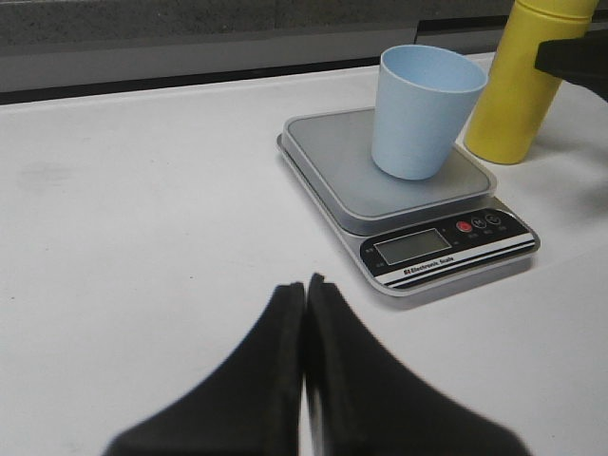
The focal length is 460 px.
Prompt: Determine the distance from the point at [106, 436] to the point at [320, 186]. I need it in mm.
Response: about 215 mm

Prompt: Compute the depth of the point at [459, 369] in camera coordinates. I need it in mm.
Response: about 290 mm

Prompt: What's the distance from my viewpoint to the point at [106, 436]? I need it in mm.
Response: about 240 mm

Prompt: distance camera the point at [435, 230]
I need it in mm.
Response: about 353 mm

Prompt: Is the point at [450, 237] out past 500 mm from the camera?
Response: no

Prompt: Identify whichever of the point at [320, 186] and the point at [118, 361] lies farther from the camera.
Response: the point at [320, 186]

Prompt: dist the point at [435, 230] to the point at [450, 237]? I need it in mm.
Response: about 12 mm

